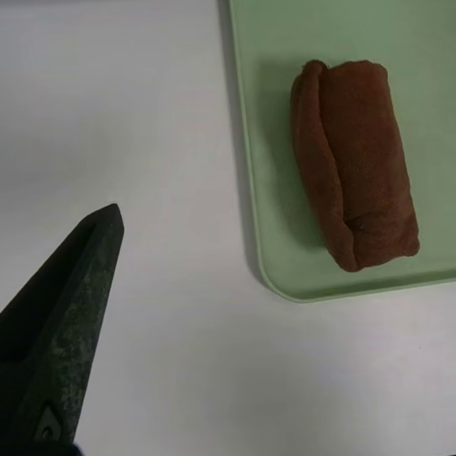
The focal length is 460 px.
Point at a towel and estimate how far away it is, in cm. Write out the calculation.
Position in the image: (352, 164)
Endpoints: (331, 68), (372, 266)
Size in the image = sqrt((372 - 331)^2 + (266 - 68)^2) = 202 px
Real size ≈ 12.6 cm
Depth = focal length * real size / size in the image = 460 * 12.6 / 202 = 28.7 cm
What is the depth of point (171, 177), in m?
0.32
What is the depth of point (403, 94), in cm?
34.1
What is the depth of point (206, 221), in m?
0.33
